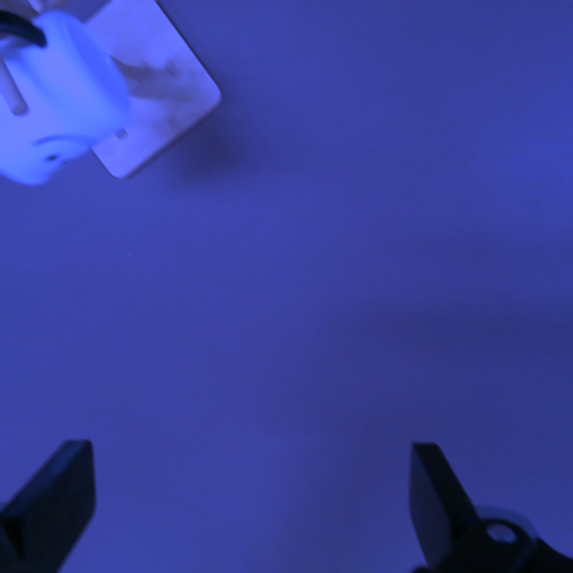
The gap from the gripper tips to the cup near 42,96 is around 27cm.
